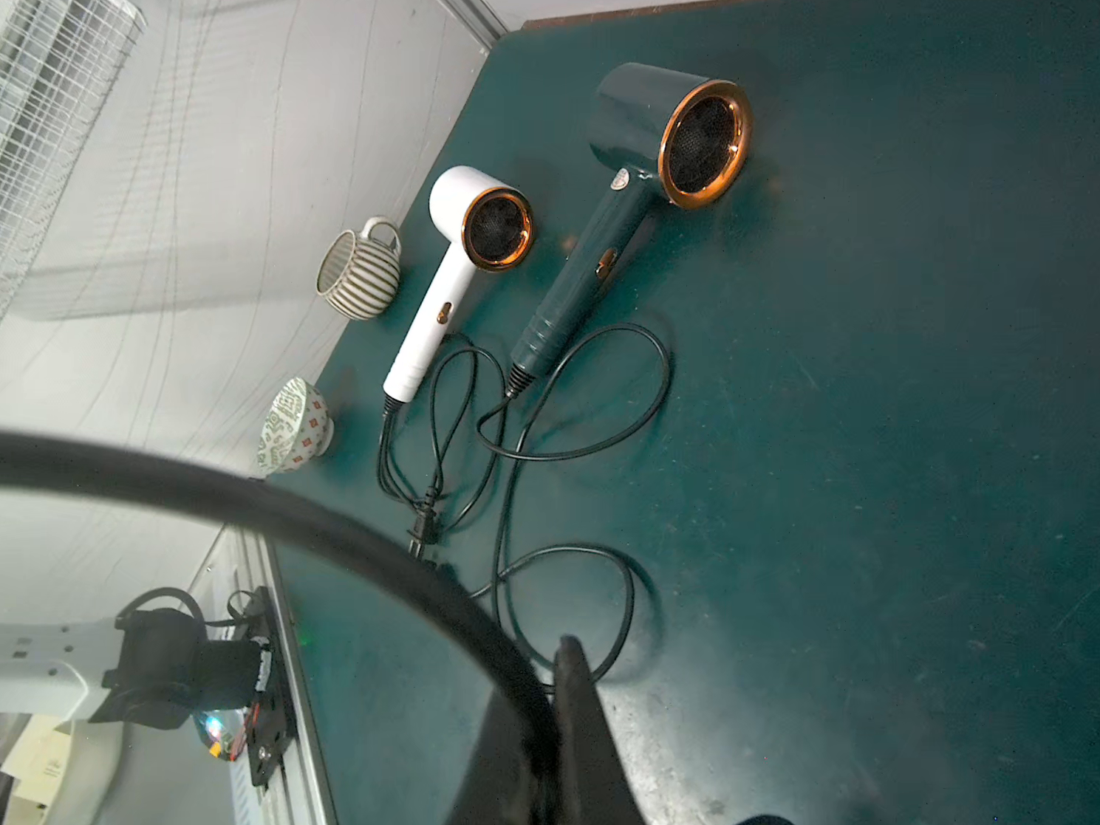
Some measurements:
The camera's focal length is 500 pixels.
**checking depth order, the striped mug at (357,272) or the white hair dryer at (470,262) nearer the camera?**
white hair dryer

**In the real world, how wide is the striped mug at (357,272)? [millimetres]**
109

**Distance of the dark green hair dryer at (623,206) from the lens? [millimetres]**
380

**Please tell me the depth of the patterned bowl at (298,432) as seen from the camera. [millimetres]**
601

